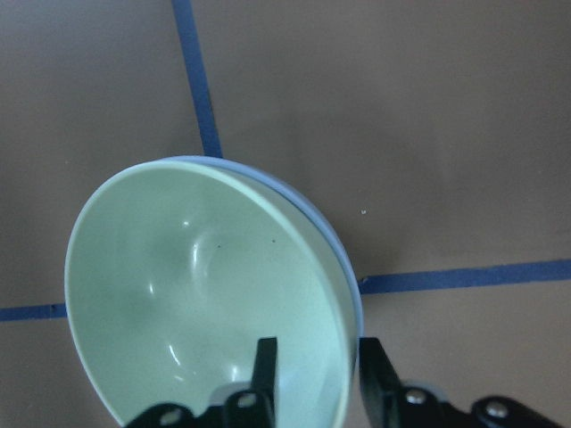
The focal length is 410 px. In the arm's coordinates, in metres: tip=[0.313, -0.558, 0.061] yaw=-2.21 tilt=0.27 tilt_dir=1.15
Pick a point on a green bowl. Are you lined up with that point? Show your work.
Green bowl: pixel (193, 263)
Spot straight below the gripper: (334, 319)
Error right in the image ≈ -0.077 m
Error up in the image ≈ 0.021 m
Image right, in the arm's axes = (cos(yaw), sin(yaw)) = (cos(-2.21), sin(-2.21)) = (-0.597, -0.803)
Image up, in the arm's axes = (-sin(yaw), cos(yaw)) = (0.803, -0.597)
Move = error right * image right + error up * image up = -0.077 * (-0.597, -0.803) + 0.021 * (0.803, -0.597) = (0.063, 0.049) m
New position = tip + move = (0.313, -0.558) + (0.063, 0.049) = (0.376, -0.509) m
Distance to move = sqrt(0.063^2 + 0.049^2) = 0.080 m
Lined up (within 0.02 m)? 0.080 >= 0.02, so no
